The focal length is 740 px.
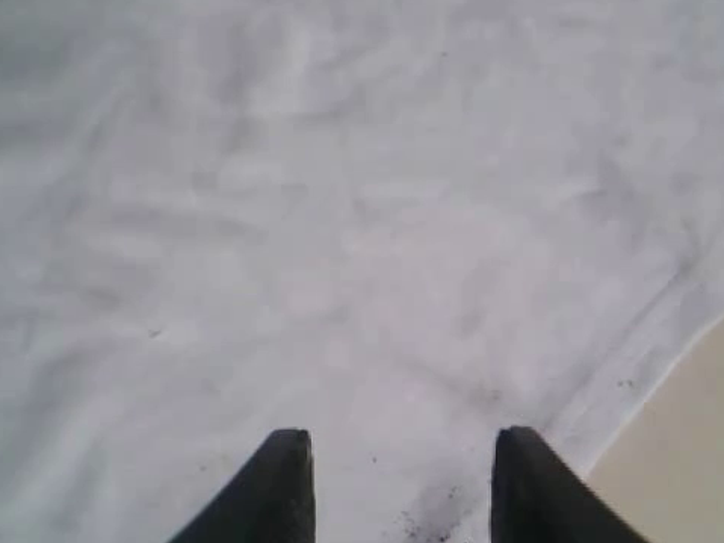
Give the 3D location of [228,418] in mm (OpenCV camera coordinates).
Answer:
(-38, 42, 215)

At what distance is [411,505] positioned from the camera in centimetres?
22.4

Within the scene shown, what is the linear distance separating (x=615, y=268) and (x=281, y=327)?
11.5 centimetres

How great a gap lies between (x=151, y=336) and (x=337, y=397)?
56mm

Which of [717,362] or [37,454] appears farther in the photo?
[717,362]

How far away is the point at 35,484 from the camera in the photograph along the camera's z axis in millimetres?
202

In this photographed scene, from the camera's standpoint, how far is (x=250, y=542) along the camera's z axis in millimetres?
83

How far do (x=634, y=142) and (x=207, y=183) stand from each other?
14.5 centimetres

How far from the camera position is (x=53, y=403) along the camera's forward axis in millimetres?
205

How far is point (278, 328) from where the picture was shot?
22.1 centimetres

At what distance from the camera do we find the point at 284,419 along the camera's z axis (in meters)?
0.219

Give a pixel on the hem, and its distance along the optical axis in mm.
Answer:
[676, 307], 253 mm

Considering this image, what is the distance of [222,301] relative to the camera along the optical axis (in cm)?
21.8

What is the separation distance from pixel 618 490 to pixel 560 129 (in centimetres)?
12.1

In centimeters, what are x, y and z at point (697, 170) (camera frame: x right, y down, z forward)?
(11.9, -3.6, 26.1)

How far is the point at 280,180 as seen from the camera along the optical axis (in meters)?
0.226
